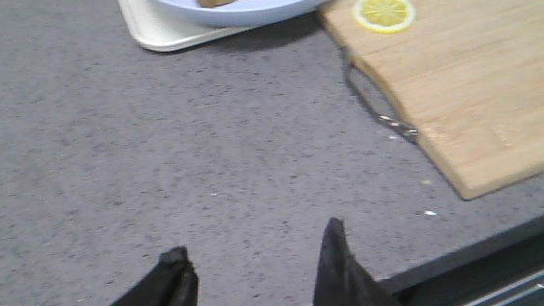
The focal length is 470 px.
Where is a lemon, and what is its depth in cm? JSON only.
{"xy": [385, 13], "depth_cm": 44.3}
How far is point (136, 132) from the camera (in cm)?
40.0
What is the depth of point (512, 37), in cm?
41.7
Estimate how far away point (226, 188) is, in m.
0.361
